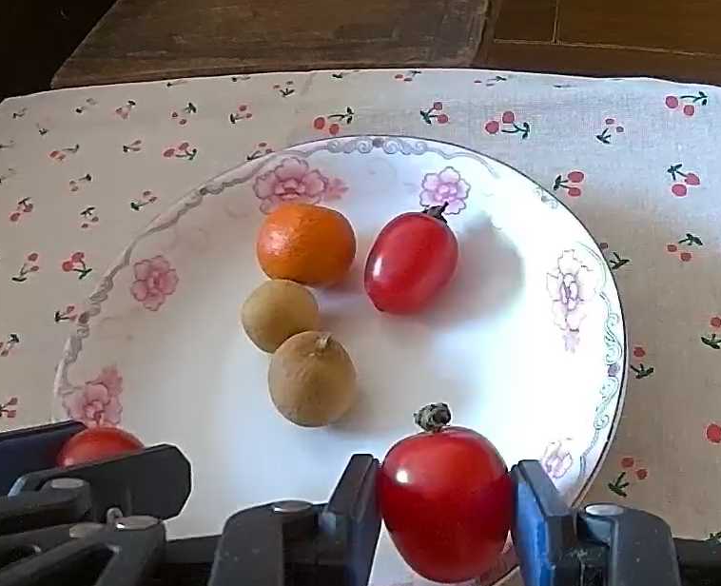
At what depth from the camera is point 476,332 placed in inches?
9.16

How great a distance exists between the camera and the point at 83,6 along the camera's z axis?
56.8 centimetres

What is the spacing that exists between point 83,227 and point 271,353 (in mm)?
139

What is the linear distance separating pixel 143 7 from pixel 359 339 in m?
0.333

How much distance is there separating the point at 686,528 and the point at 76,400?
7.76 inches

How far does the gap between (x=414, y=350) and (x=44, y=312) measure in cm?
16.9

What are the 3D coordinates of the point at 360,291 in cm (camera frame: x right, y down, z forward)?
(0.0, -0.1, 25.2)

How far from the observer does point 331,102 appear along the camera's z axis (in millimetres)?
329

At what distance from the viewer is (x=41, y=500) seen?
120 mm

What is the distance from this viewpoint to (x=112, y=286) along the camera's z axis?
249 millimetres

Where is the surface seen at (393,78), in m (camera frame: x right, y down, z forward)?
(0.014, -0.103, 0.331)

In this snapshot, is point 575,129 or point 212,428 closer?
point 212,428

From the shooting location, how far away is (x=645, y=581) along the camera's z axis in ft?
0.238

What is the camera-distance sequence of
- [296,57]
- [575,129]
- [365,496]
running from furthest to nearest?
[296,57] > [575,129] > [365,496]

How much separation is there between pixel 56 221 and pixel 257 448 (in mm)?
179

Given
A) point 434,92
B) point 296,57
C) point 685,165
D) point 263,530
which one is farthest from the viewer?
point 296,57

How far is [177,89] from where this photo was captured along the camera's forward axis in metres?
0.371

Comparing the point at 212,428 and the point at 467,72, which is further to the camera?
the point at 467,72

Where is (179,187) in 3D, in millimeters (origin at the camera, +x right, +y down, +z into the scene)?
(-86, -49, 326)

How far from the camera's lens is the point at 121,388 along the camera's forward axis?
9.37 inches

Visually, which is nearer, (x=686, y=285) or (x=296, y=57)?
(x=686, y=285)

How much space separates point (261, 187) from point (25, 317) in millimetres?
125

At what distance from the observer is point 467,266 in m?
0.245
